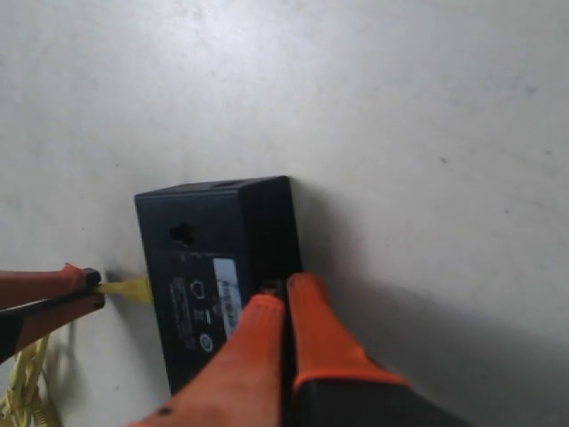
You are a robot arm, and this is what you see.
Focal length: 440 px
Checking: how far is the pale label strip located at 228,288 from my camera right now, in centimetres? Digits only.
11.7
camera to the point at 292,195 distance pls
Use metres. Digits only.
0.135
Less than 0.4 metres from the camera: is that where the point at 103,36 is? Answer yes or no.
yes
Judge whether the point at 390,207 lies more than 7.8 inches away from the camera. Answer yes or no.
no
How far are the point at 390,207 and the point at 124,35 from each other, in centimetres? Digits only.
12.4
